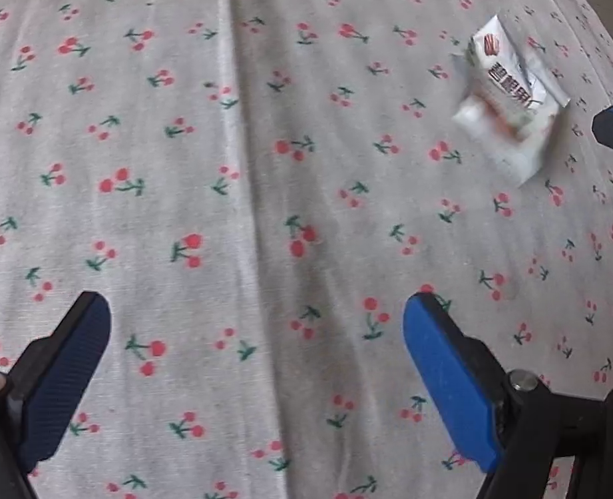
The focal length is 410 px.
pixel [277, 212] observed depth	167 mm
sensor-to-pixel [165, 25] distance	180 mm
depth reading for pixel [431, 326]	104 mm
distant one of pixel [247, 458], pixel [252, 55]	Pixel [252, 55]
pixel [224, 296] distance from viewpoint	154 mm
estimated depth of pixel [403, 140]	195 mm
